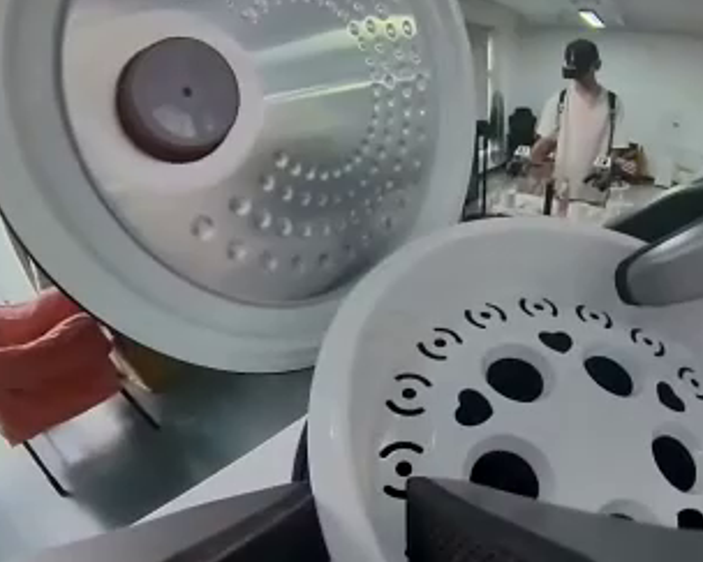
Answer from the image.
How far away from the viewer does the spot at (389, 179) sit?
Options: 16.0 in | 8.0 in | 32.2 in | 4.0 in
8.0 in
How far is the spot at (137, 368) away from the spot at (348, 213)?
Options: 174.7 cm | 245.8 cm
174.7 cm
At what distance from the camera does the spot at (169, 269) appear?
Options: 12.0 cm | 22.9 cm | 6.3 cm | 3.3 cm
12.0 cm
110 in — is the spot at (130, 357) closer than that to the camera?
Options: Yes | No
Yes
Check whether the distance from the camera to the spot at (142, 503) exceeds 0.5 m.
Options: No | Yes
Yes
